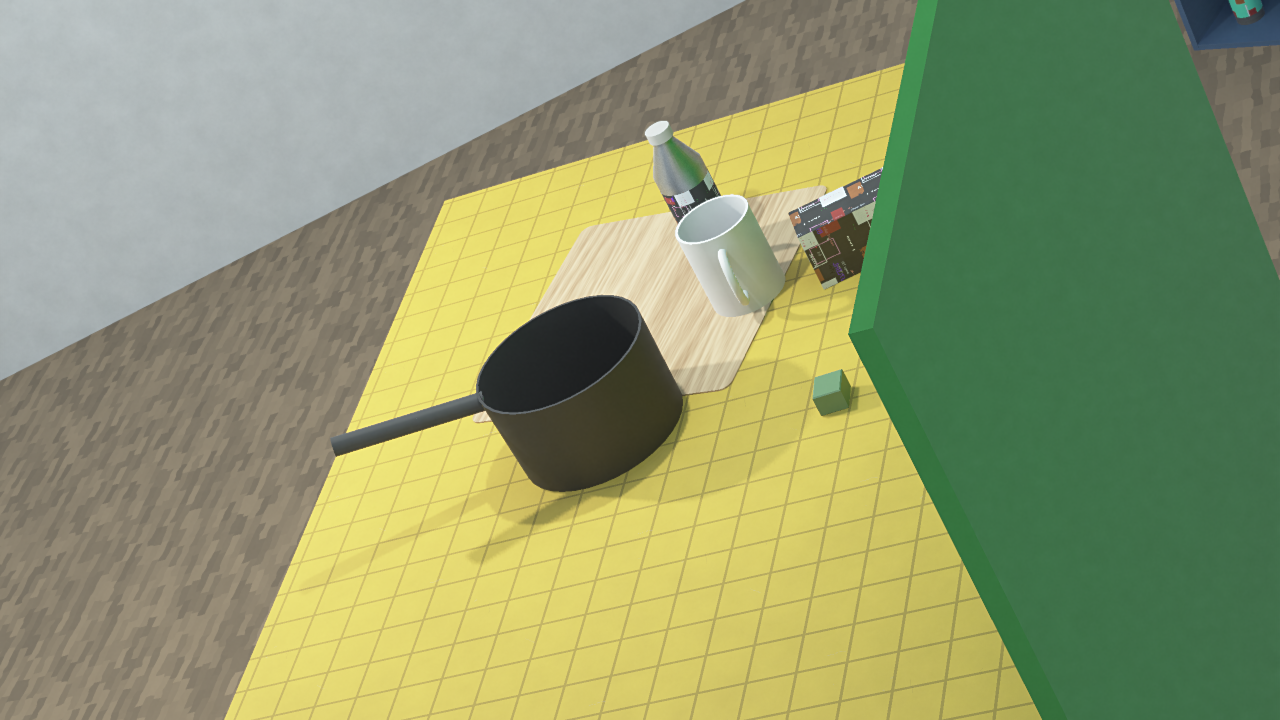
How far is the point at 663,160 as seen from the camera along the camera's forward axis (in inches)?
123.62

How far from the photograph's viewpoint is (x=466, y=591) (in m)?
2.90

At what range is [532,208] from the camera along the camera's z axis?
11.613ft

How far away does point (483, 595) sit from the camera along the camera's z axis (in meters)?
2.88

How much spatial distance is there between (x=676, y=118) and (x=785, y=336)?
2325 mm

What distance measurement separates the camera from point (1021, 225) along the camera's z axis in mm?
2454

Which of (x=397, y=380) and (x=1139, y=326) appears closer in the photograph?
(x=1139, y=326)

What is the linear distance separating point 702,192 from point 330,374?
6.766 ft

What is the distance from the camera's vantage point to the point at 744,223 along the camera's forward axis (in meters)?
3.05

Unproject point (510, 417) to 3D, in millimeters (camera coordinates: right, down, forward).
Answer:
(-138, 61, 2920)

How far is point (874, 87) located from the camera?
3.39m

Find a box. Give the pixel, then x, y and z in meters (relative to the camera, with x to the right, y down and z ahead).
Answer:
[838, 229], at (0.220, -0.144, 3.030)

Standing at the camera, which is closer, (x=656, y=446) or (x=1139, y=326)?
(x=1139, y=326)

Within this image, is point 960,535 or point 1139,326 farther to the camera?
point 1139,326

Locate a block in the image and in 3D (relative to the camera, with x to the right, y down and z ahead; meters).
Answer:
(831, 392), at (0.199, 0.034, 2.851)

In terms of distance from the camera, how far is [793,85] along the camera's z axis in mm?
5200

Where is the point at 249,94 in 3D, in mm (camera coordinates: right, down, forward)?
(-785, -534, 5510)

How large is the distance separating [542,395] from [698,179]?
0.31 meters

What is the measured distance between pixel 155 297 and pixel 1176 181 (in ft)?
10.04
